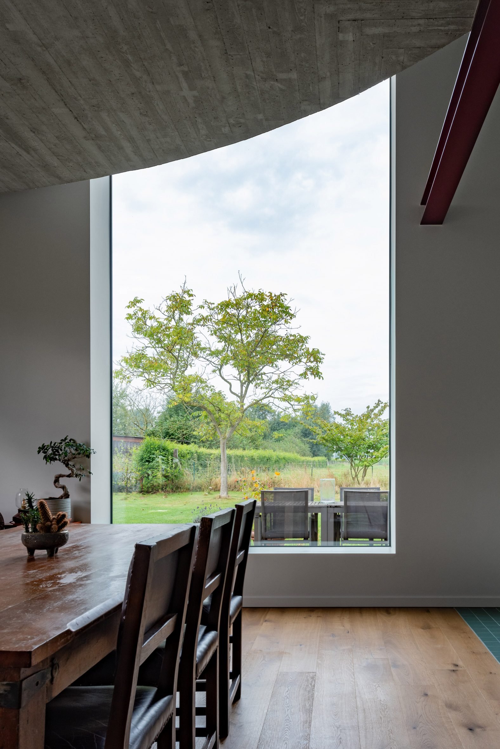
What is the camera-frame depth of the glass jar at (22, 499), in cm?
245.7
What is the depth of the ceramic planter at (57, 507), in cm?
453.5
